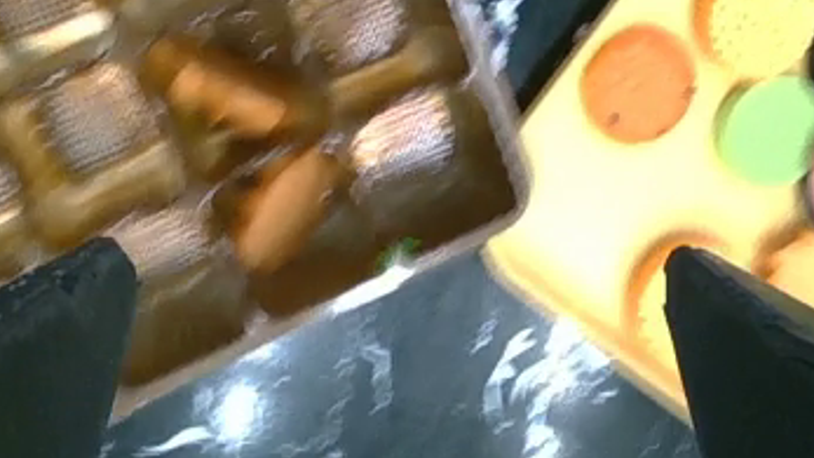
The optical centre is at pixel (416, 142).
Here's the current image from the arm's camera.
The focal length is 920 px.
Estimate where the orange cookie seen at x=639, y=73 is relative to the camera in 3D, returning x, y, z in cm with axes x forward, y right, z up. (32.3, 7.9, 2.4)
